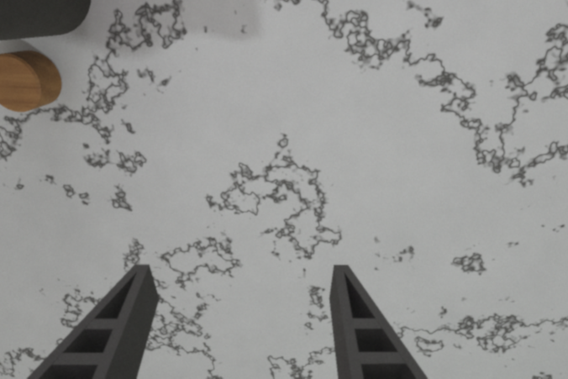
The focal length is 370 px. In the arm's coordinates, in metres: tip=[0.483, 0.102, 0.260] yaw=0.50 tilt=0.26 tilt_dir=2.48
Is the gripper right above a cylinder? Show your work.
Cylinder: pixel (23, 80)
Where the gripper would land: (290, 117)
Offset right in the image ≈ -0.183 m
Offset up in the image ≈ 0.026 m
Image right, in the arm's axes = (cos(yaw), sin(yaw)) = (cos(0.50), sin(0.50)) = (0.878, 0.479)
Image up, in the arm's axes = (-sin(yaw), cos(yaw)) = (-0.479, 0.878)
Move = offset right × image right + offset up × image up = -0.183 × (0.878, 0.479) + 0.026 × (-0.479, 0.878) = (-0.173, -0.065) m
Goal = tip + move = (0.483, 0.102) + (-0.173, -0.065) = (0.310, 0.037) m
Length of the move = √((-0.173)² + (-0.065)²) = 0.185 m
Lined up (within 0.02 m)? 0.185 ≥ 0.02, so no
